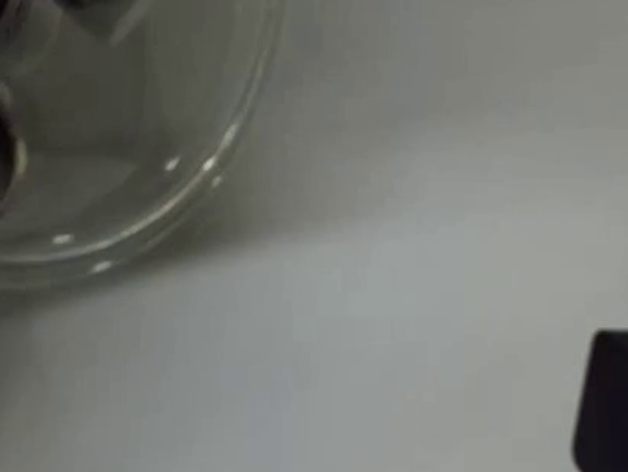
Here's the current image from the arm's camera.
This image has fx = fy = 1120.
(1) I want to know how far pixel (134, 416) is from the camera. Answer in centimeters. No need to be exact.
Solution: 27 cm
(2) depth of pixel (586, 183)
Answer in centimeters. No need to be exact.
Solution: 44 cm
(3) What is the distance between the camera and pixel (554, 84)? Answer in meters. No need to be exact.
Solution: 0.42 m
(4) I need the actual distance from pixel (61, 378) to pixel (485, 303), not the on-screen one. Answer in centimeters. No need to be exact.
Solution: 18 cm
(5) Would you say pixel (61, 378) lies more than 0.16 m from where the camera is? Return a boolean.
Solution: True
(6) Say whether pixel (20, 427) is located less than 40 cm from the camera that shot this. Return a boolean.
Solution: True
